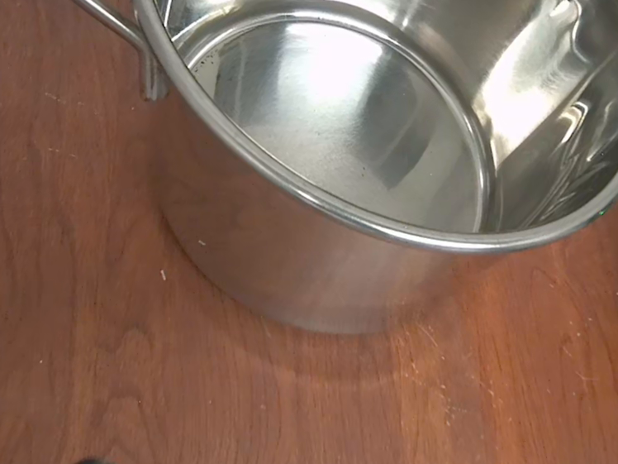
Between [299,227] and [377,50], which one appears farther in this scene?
[377,50]

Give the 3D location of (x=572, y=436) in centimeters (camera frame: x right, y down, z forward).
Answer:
(17.5, 12.5, 36.4)

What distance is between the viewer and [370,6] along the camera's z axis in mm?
403

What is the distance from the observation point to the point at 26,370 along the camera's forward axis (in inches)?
12.24

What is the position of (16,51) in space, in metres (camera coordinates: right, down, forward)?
(-0.181, -0.108, 0.367)

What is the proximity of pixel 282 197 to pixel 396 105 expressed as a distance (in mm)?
241

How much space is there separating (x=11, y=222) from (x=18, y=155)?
39 mm

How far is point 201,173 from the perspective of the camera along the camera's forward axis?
0.805 feet

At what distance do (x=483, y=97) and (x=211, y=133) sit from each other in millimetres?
268

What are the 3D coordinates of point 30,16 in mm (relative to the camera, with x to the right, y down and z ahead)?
(-179, -134, 378)

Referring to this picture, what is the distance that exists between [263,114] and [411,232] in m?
0.22

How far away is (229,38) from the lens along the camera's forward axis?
0.40 meters

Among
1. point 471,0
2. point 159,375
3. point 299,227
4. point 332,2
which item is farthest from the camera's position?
point 332,2

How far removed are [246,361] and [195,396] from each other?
0.101ft

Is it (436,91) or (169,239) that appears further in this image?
(436,91)

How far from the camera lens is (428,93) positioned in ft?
1.39

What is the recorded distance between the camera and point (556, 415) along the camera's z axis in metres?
0.37

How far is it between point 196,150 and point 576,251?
1.034 feet

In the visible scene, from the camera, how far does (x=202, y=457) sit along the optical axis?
0.32 m

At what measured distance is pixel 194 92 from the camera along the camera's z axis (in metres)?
0.20

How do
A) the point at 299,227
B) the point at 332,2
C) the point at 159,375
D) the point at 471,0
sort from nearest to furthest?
the point at 299,227, the point at 159,375, the point at 471,0, the point at 332,2

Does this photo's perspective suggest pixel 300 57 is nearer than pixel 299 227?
No

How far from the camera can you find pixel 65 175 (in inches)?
13.70
